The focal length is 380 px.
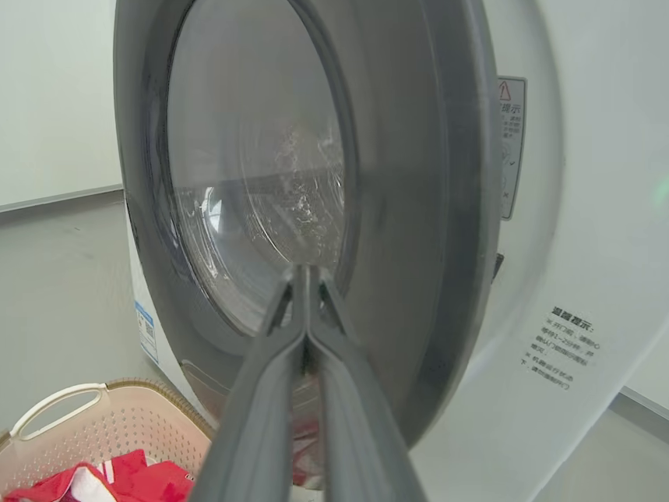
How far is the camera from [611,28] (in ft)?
0.63

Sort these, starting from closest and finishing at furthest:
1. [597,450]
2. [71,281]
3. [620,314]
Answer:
[620,314] → [597,450] → [71,281]

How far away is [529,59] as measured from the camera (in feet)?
0.72

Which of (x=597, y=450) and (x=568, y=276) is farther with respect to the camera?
(x=597, y=450)

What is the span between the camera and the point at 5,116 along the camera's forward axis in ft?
3.19

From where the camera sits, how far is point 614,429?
0.80 m

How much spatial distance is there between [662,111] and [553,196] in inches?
2.31

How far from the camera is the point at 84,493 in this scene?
385 millimetres

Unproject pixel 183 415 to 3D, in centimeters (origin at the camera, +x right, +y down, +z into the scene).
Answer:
(-19.6, 21.3, 46.2)

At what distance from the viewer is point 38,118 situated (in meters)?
1.04

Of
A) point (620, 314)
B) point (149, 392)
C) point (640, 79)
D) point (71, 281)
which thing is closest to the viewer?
point (640, 79)

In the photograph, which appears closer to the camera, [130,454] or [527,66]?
[527,66]

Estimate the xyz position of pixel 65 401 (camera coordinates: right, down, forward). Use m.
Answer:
(-0.352, 0.196, 0.446)

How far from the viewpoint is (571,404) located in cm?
25.2

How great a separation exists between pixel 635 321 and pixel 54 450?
1.988 ft

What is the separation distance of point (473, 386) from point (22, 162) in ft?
4.40

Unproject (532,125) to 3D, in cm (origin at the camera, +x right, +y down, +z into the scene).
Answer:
(11.0, -7.0, 22.8)

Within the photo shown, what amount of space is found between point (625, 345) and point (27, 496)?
1.945 ft

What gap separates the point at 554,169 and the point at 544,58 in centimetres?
5.8

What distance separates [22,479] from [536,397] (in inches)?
21.99

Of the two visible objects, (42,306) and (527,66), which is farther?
(42,306)

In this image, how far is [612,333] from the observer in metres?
0.23

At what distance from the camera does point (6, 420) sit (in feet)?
1.76
